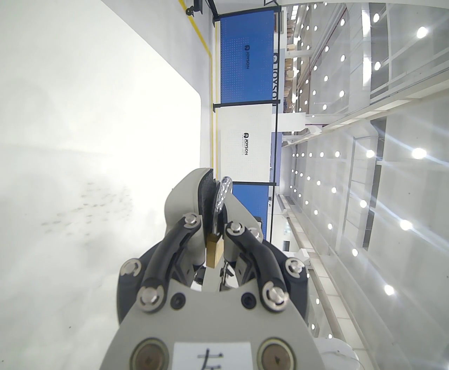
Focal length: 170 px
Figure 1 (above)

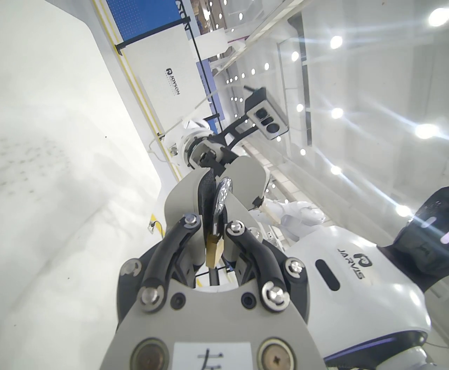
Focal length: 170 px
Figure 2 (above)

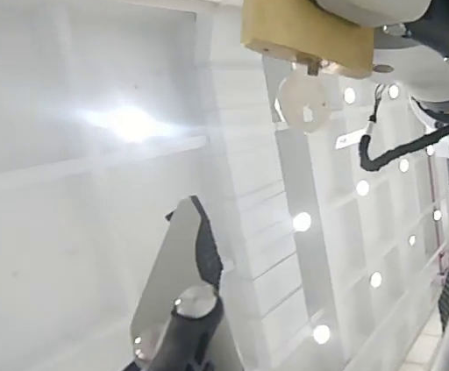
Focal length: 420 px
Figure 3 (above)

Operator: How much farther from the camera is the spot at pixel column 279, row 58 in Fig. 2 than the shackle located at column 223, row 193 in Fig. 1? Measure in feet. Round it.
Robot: 14 feet.
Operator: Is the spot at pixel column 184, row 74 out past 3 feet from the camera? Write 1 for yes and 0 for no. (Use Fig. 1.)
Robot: 1
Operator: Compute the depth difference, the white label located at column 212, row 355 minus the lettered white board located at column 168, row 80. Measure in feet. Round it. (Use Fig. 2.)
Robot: -9 feet.
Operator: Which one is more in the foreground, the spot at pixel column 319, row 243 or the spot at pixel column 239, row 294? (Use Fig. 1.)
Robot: The spot at pixel column 239, row 294.
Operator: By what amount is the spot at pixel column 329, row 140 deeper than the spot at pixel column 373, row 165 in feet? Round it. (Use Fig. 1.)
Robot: 5 feet.
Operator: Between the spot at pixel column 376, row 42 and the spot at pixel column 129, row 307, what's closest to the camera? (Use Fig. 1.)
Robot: The spot at pixel column 129, row 307.
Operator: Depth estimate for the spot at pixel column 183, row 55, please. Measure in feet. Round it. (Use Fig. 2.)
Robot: 8 feet.
